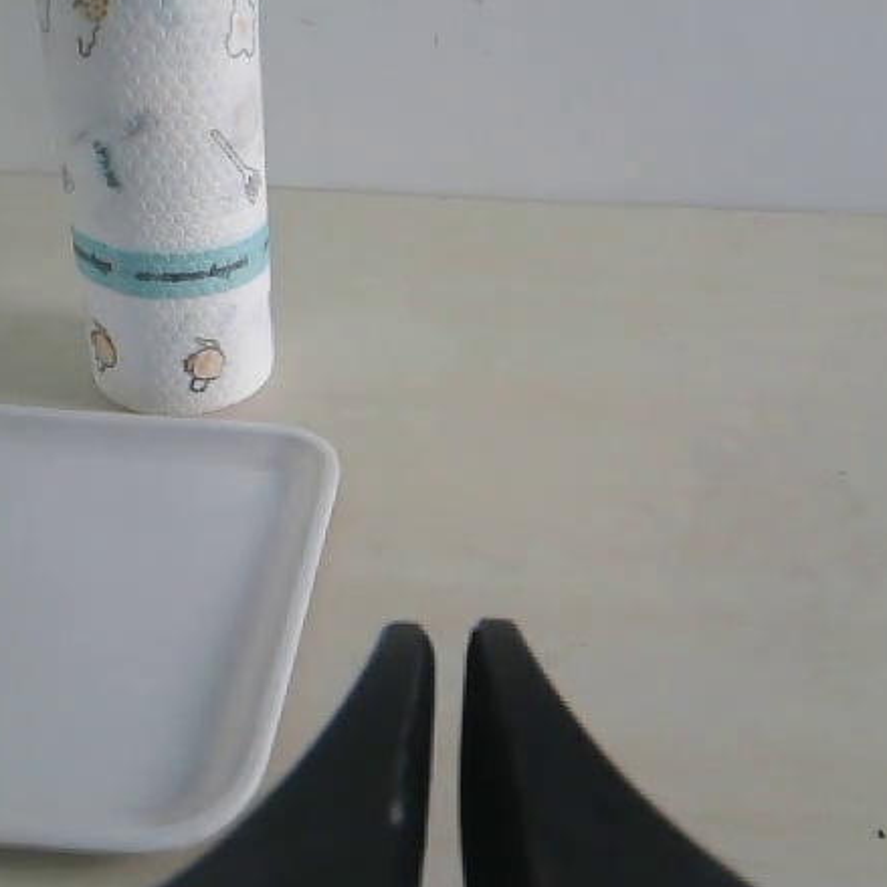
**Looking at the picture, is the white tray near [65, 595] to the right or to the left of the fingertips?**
Left.

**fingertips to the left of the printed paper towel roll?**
Nope.

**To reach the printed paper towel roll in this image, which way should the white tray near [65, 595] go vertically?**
Up.

